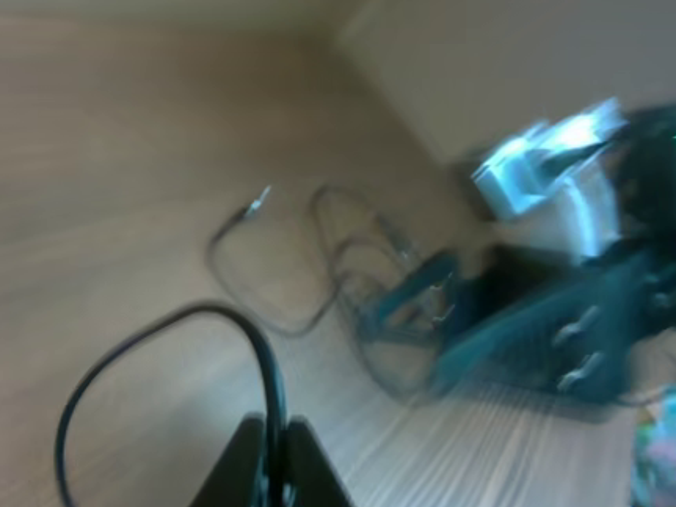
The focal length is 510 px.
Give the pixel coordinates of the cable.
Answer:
[171, 314]

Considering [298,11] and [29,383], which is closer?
[29,383]

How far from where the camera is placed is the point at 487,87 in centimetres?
84.2

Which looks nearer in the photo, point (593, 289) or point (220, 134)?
point (593, 289)

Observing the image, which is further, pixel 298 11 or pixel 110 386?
pixel 298 11

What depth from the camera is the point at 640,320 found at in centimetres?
25.3

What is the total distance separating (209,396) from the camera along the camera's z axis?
1.152 ft

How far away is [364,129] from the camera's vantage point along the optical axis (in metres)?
0.793

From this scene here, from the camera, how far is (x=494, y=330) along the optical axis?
0.222 meters

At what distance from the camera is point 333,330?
478mm

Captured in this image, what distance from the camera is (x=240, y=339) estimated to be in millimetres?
400

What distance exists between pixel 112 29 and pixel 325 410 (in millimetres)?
448

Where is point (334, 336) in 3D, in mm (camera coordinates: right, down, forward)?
(-4, 77, 474)

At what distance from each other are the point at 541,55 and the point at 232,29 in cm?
45.2

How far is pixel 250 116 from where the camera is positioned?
1.965 ft

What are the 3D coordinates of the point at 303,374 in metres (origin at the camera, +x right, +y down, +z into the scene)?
(-0.030, 0.100, 0.421)

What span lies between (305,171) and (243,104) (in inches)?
4.33

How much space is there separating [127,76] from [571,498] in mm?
650
